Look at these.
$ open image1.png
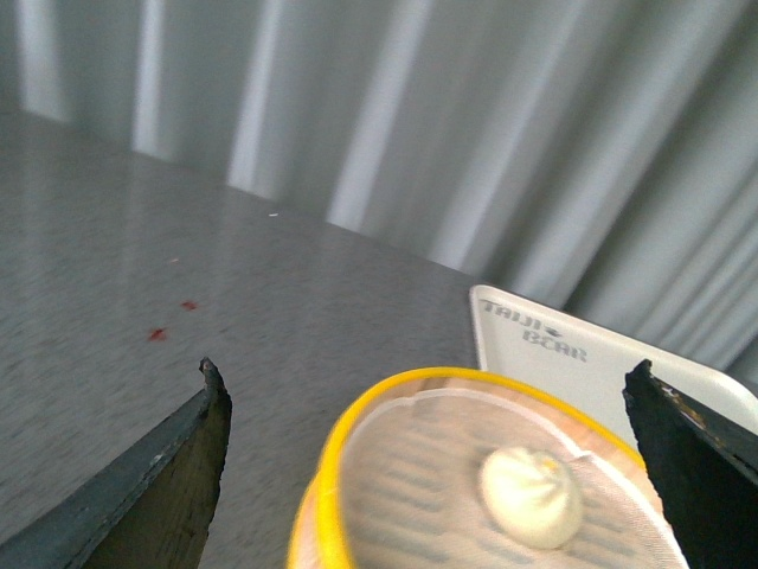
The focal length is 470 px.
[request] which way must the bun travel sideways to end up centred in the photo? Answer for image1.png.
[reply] left
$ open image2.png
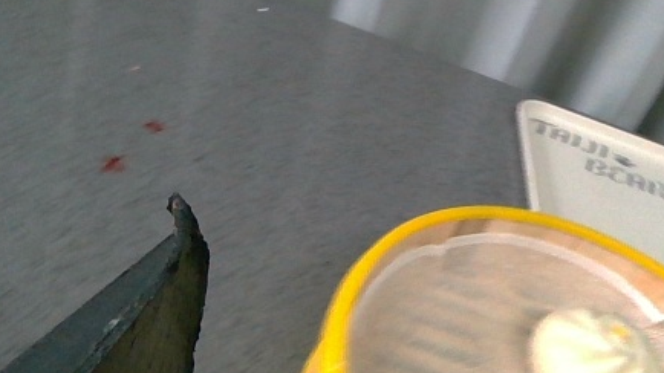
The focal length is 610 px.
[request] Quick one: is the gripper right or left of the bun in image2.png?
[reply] left
